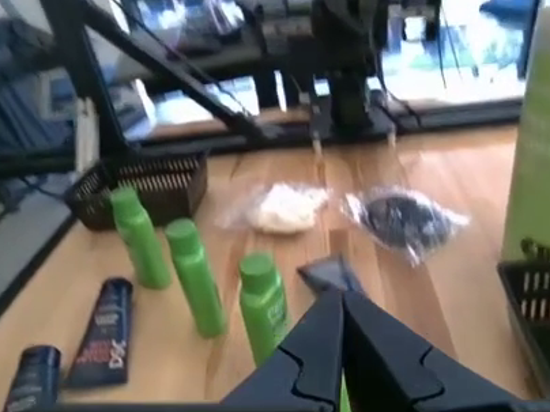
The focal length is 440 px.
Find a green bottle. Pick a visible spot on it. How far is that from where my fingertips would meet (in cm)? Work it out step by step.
Where the fingertips would meet: at (347, 306), depth: about 10.9 cm
Green bottle: at (181, 231), depth: about 31.9 cm
Ahead = object depth - fingertip depth = 31.9 - 10.9 = 21.0 cm
Right of the fingertips: about -9.9 cm
Down from the fingertips: about -1.8 cm
Total distance = sqrt(ahead^2 + right^2 + down^2) = sqrt(21.0^2 + (-9.9)^2 + (-1.8)^2) = 23.3 cm
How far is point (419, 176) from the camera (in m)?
0.543
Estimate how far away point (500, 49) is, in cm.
314.4
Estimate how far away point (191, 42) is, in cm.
96.9
